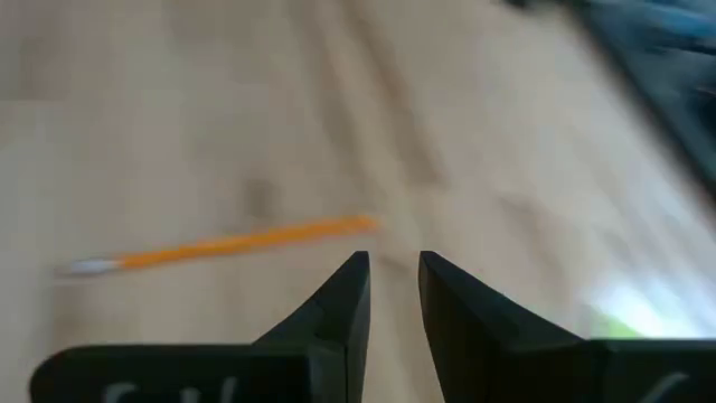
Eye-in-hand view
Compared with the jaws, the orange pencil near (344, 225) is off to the left.
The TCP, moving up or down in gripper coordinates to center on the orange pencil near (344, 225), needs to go 50 millimetres down.
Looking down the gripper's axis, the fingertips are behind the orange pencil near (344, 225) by 137 millimetres.
